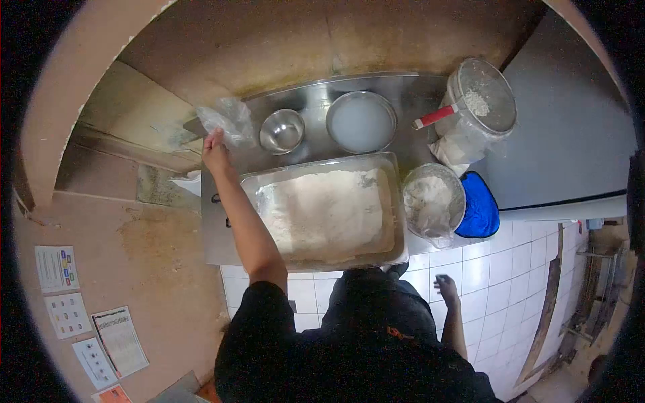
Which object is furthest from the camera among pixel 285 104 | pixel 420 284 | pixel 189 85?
pixel 420 284

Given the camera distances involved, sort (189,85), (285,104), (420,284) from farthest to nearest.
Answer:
(420,284) → (285,104) → (189,85)

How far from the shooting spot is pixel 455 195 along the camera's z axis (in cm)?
59.5

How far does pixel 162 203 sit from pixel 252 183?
0.880 metres

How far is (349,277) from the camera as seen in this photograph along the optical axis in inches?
26.25

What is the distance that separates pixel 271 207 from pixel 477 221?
742mm

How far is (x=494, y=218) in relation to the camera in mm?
592

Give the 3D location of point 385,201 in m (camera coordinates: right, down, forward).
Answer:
(0.182, -0.006, 0.657)

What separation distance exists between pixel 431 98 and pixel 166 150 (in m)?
1.409

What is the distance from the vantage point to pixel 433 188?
64.4 cm

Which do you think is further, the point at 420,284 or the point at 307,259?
the point at 420,284

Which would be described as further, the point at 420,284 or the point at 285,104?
the point at 420,284

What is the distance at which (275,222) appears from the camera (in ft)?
2.348

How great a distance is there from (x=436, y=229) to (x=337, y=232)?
321 mm

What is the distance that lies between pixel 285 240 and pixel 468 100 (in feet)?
2.510

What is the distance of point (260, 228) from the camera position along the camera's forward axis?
44.6cm

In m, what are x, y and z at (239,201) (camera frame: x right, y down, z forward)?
(-0.202, -0.004, 0.432)

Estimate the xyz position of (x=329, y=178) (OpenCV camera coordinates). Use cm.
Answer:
(-0.1, -8.4, 68.6)

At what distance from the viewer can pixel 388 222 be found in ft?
2.148

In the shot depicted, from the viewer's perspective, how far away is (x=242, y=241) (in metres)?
0.424

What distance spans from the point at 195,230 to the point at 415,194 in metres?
1.537

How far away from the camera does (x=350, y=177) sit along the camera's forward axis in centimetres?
68.9

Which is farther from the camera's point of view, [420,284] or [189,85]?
[420,284]
